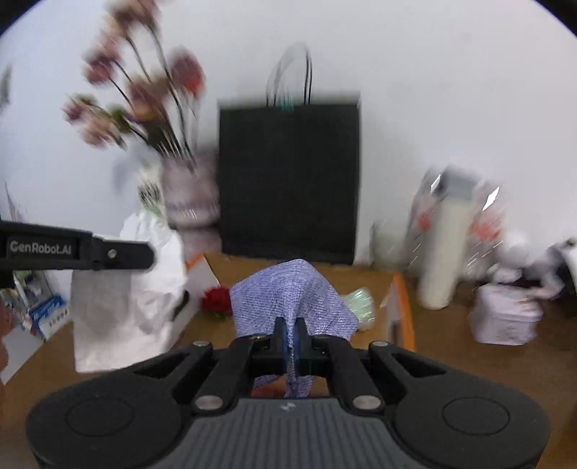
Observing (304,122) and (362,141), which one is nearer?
(304,122)

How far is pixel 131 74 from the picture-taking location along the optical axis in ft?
1.550

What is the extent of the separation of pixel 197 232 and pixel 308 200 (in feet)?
0.802

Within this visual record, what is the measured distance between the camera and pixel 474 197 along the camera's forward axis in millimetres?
313

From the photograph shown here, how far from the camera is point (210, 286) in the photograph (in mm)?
448

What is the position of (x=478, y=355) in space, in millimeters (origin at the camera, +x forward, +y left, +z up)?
(302, -273, -138)

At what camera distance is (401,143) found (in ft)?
1.399

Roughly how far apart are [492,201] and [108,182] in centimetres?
99.7

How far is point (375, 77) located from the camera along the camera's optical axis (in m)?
0.380

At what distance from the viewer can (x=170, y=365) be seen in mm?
74

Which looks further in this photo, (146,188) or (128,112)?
(146,188)

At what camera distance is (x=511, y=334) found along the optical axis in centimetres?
29.2

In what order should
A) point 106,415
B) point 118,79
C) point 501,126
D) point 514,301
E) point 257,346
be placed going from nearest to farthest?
point 106,415, point 257,346, point 514,301, point 501,126, point 118,79

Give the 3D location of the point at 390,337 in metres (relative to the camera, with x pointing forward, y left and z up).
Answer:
(0.317, -0.128, -0.100)

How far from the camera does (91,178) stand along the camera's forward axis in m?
0.693

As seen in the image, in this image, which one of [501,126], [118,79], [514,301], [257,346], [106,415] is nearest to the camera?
[106,415]

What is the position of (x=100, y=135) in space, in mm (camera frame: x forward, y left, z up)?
(365, 351, 230)

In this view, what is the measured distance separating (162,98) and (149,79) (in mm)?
44

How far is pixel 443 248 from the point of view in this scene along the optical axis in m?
0.356

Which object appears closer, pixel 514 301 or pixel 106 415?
pixel 106 415

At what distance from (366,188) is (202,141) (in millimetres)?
363

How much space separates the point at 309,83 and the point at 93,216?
84.5 cm

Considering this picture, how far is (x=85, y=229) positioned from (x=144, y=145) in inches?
20.30
